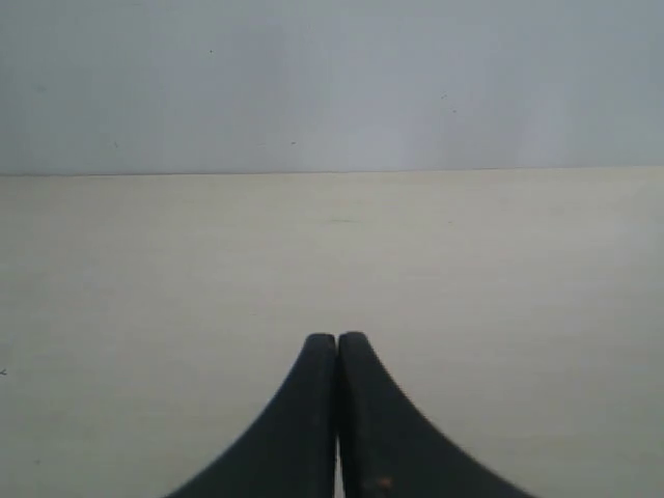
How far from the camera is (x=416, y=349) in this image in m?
0.397

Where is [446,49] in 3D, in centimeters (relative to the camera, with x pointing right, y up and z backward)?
(13.6, 21.0, -60.2)

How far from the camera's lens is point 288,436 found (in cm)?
7.6

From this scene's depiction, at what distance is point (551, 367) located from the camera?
0.374m

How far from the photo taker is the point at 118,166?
0.731m

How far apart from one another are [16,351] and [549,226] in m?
0.514

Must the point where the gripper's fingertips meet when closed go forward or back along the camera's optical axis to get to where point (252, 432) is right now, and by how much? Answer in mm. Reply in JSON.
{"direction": "back", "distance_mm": 43}

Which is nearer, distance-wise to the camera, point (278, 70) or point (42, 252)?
point (42, 252)

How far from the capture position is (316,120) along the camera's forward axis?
0.665 m

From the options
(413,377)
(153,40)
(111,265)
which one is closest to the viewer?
(413,377)

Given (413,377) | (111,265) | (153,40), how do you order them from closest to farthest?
(413,377), (111,265), (153,40)

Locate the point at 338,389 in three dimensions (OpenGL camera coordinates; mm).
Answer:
(2, -31, -99)

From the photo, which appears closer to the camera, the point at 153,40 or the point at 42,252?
the point at 42,252

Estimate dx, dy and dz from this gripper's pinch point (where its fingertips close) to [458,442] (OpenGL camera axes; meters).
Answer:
(0.079, -0.102, -0.205)

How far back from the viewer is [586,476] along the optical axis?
0.990 feet

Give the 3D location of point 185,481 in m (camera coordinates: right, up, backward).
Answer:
(-0.088, -0.153, -0.312)

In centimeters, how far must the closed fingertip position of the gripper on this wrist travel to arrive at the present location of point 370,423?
4.2

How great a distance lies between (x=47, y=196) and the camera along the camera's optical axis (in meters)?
0.679

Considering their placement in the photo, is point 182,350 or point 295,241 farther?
point 295,241

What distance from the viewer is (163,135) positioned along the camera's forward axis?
69.8 centimetres

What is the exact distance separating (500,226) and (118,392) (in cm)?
39.9

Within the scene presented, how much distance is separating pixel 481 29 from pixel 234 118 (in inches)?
12.67

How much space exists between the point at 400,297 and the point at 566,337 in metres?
0.134

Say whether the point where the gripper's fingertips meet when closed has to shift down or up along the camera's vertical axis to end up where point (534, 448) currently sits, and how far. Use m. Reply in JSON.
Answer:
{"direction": "down", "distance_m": 0.103}

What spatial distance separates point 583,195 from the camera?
60.1cm

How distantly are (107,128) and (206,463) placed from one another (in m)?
0.524

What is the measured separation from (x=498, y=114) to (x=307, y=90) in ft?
0.786
